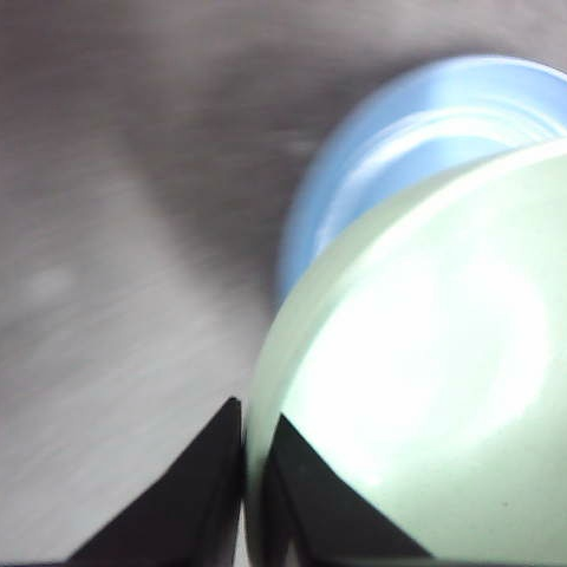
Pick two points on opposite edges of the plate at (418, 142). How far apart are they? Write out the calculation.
Physical span ≈ 14.1 cm
Opposite edges: (289, 215), (564, 74)
Span in the image = √((564 - 289)² + (215 - 74)²) = 309 px
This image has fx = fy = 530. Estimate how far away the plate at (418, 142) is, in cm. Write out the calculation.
Distance = focal length × physical span / span in the image = 530 × 14.1 / 309 = 24.2 cm
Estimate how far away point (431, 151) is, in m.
0.251
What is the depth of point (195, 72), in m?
0.231
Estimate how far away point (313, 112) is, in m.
0.243
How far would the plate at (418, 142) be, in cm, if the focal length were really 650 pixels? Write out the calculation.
Distance = focal length × physical span / span in the image = 650 × 14.1 / 309 = 29.7 cm
